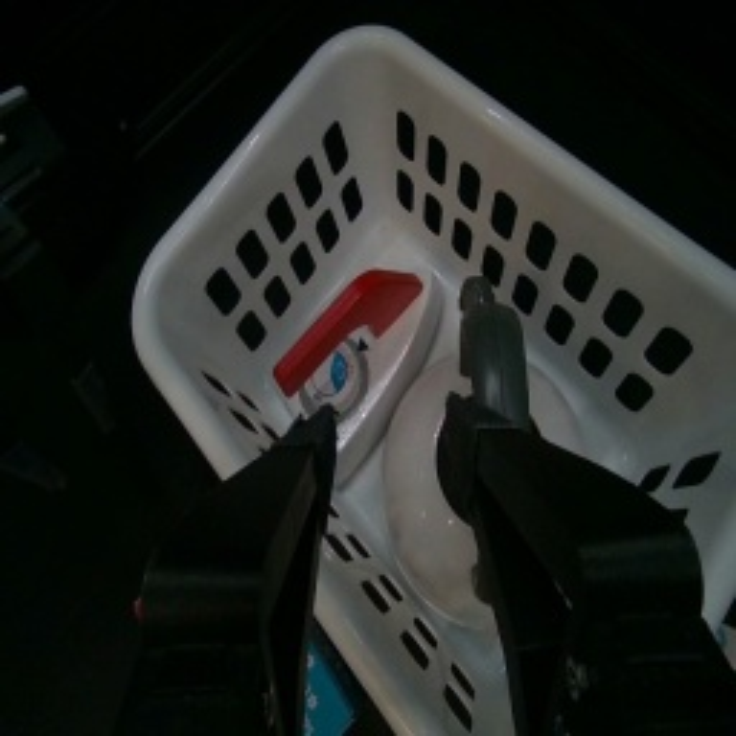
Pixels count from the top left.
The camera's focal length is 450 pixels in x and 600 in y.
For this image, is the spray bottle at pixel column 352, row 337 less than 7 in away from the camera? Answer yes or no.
no
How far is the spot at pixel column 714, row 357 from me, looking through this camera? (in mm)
approx. 195 mm
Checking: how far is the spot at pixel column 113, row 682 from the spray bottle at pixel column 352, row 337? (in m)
approx. 0.224 m
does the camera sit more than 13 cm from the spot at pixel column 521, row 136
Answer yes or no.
yes
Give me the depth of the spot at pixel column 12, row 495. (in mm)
approx. 330 mm
